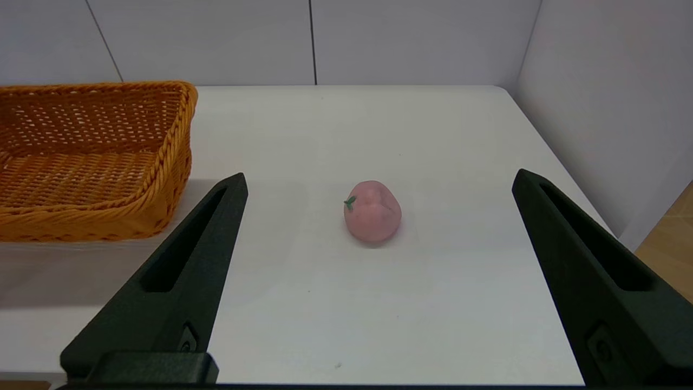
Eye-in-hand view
What gripper opening do I need for the peach near (372, 210)? Something like 78 millimeters.
Find the depth of the peach near (372, 210). Maybe 440 millimeters.
